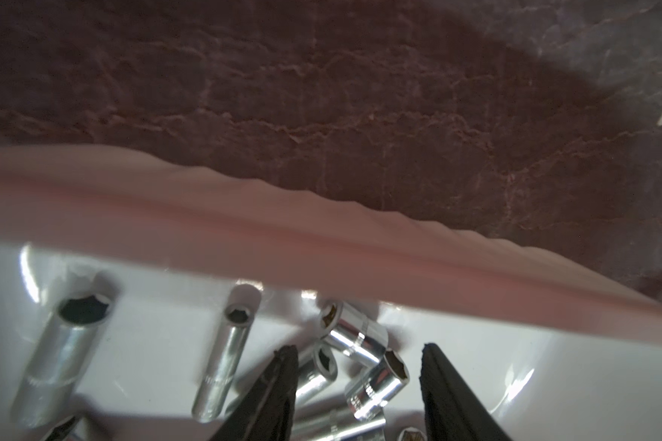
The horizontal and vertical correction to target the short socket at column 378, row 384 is 0.008 metres right and 0.024 metres down.
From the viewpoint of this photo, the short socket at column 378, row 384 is 0.110 metres away.
